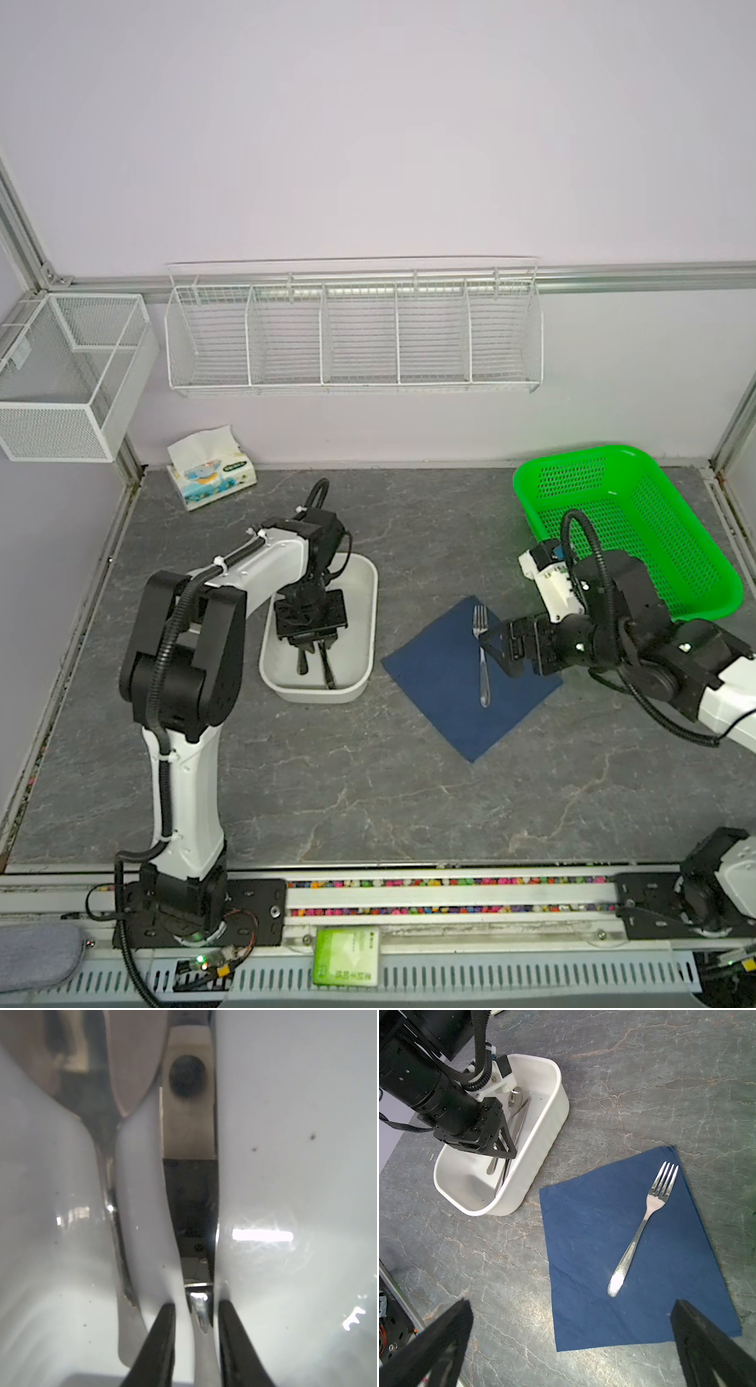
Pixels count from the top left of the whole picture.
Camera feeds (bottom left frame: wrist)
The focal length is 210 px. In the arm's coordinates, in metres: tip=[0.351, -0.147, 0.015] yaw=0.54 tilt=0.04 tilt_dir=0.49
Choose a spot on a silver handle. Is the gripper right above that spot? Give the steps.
Silver handle: at (202, 1336)
Where the gripper would land: (190, 1314)
Gap right in the image ~ 0.006 m
Gap up in the image ~ -0.015 m
Image right, in the arm's axes = (cos(yaw), sin(yaw)) = (cos(0.54), sin(0.54)) = (0.858, 0.514)
Image up, in the arm's axes = (-sin(yaw), cos(yaw)) = (-0.514, 0.858)
Move = gap right * image right + gap up * image up = 0.006 * (0.858, 0.514) + (-0.015) * (-0.514, 0.858) = (0.013, -0.010) m
New position = tip + move = (0.351, -0.147) + (0.013, -0.010) = (0.364, -0.157) m
Distance to move = sqrt(0.013**2 + (-0.010)**2) = 0.016 m
Lined up (within 0.02 m)? 0.016 < 0.02, so yes
